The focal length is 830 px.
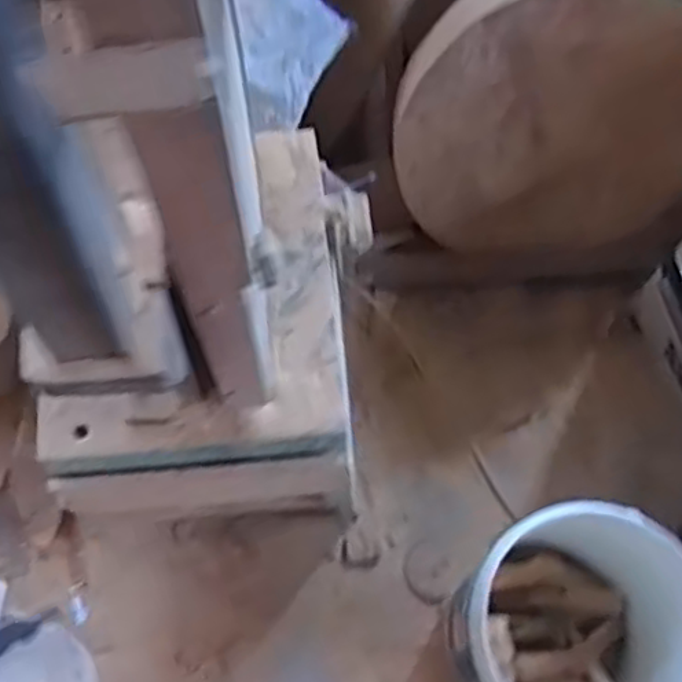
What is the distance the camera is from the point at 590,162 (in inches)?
54.05

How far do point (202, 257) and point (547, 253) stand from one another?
1094mm

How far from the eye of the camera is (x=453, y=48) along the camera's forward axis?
126.1 centimetres

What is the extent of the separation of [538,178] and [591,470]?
1.660ft

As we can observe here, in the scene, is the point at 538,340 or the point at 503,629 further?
the point at 538,340

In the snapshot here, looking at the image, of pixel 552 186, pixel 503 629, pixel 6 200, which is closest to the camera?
pixel 6 200

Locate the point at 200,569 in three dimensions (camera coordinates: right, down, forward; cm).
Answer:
(-23.3, 37.8, 136.1)

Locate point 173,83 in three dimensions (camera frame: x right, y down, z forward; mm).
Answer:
(-69, -107, 342)

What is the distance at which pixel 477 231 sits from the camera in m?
1.502

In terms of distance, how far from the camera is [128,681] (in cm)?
129.9

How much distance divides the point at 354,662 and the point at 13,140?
1169 mm

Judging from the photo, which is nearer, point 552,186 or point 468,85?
point 468,85

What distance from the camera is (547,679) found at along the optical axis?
3.895ft

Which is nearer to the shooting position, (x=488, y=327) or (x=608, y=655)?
(x=608, y=655)

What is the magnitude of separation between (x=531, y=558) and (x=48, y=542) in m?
0.770

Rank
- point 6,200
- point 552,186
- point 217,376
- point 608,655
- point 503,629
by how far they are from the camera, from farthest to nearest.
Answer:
point 552,186 > point 608,655 > point 503,629 > point 217,376 > point 6,200

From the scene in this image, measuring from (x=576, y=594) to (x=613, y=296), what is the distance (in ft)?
1.768

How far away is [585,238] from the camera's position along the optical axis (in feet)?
4.827

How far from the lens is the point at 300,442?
926 mm

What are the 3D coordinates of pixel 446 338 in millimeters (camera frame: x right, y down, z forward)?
(194, -4, 1543)

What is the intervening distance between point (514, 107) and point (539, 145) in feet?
0.280

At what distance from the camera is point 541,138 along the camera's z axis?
4.449 feet

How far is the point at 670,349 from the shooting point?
145.2 cm
